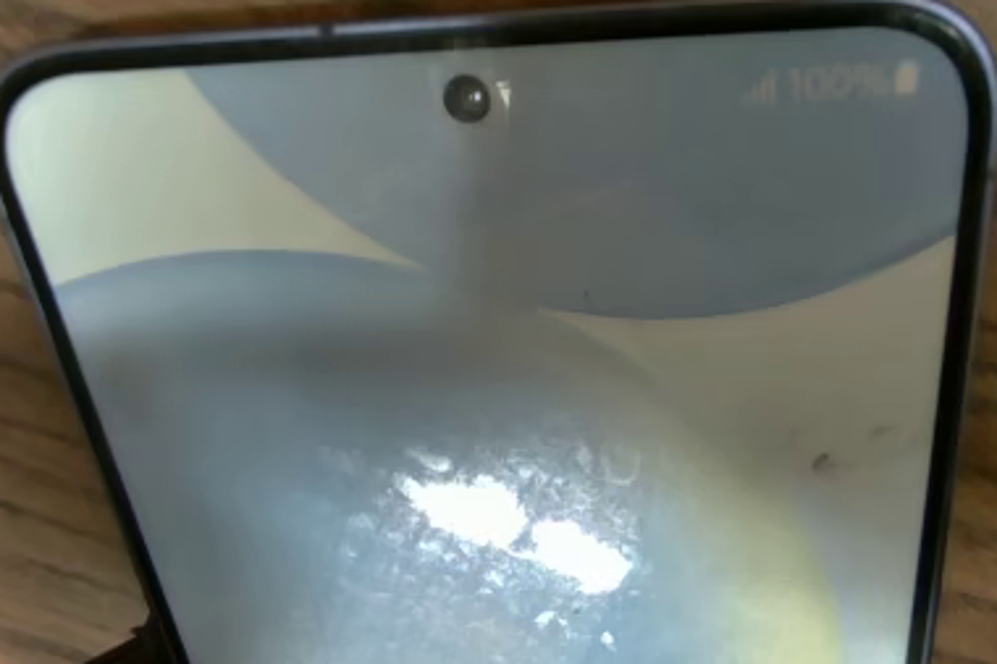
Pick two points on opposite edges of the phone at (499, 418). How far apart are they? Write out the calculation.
True size ~ 8.1 cm
Edges: (85, 418), (958, 418)
Size in pixels = 958 - 85 = 873 px
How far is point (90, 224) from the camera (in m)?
0.071
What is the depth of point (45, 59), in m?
0.067
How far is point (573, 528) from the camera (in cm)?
8.2
